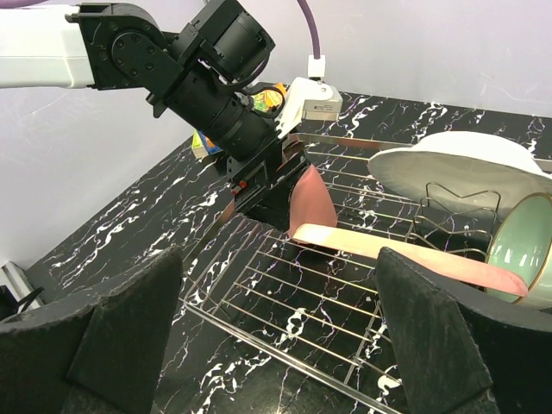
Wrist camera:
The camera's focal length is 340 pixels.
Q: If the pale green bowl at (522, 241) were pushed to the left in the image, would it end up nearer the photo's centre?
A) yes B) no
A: A) yes
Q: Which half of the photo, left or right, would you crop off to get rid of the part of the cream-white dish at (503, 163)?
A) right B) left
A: A) right
